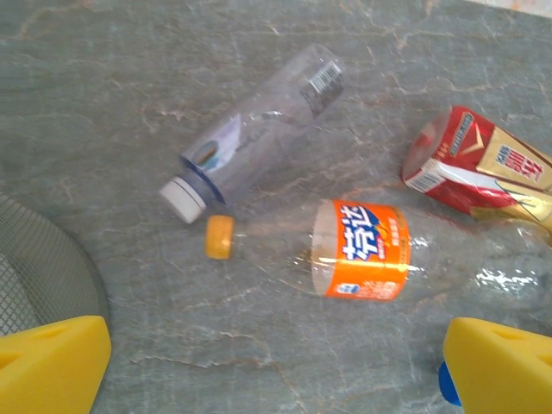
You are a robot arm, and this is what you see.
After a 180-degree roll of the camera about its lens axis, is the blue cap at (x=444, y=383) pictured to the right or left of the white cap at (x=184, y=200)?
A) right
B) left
B)

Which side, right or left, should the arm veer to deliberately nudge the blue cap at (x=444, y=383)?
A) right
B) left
A)

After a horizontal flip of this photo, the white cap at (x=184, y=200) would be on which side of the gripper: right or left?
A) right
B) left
A)

